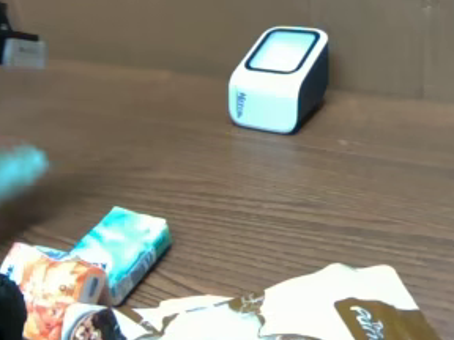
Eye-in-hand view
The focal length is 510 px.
Input: Does the width of the white barcode scanner exceed 270 mm? Yes or no?
Output: No.
